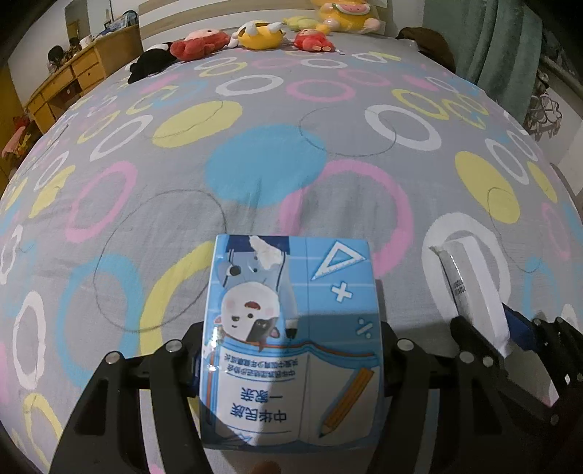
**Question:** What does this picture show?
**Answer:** A black gripper is around a blue item with a cartoon design, above a grey bedspread patterned with colourful circles, with plush toys at the far end.

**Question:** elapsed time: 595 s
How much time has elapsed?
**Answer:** 595 s

**Question:** Guess how far point 454,140 is from the lens. Tell me briefly.
**Answer:** 215 mm, roughly.

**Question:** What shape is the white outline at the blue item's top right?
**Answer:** It is a triangle.

**Question:** camera to the bedspread at 254,164 longer than camera to the blue carton at 291,339?
**Answer:** Yes

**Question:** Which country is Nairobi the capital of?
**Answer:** Kenya

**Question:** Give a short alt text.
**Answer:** Gripper at a blue cartoon-printed item on a bed

